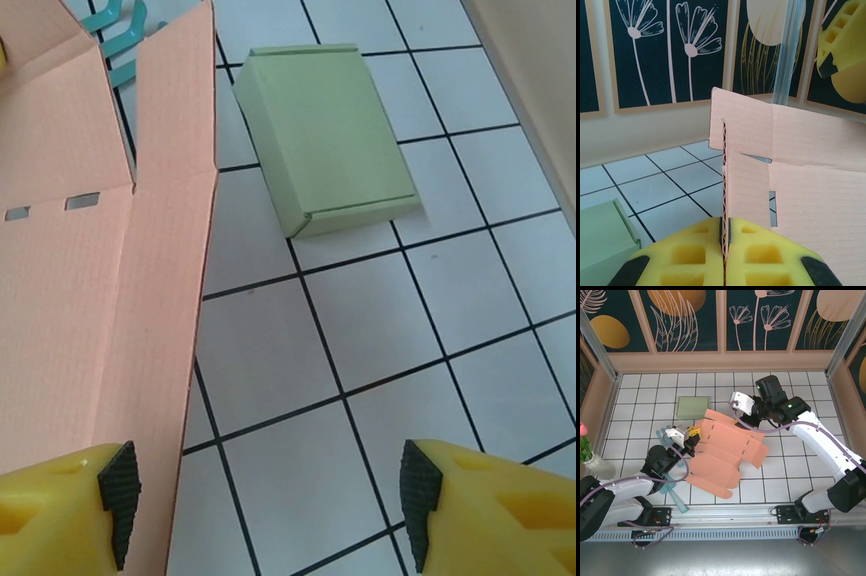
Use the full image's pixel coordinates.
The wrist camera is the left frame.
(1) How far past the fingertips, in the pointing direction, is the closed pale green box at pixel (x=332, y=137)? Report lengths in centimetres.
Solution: The axial distance from the jaws to the closed pale green box at pixel (x=332, y=137) is 32.2 centimetres.
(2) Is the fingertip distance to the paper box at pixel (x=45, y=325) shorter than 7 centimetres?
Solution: No.
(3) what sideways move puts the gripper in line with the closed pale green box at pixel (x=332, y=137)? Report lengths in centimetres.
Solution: In the left-right direction, the closed pale green box at pixel (x=332, y=137) is displaced from the claw by 5.4 centimetres right.
